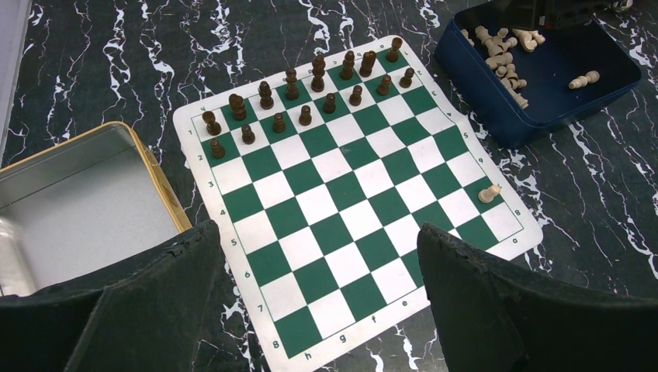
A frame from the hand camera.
Prompt: How far ahead of the fingertips, along the gripper's axis, is the board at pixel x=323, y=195?
Response: approximately 157 mm

Prompt: How much distance separates the camera from the tan pawn at pixel x=490, y=193?
Response: approximately 380 mm

Prompt: For the tan pawn at pixel x=490, y=193, what's the left/right correction for the gripper?
Response: right: 192 mm

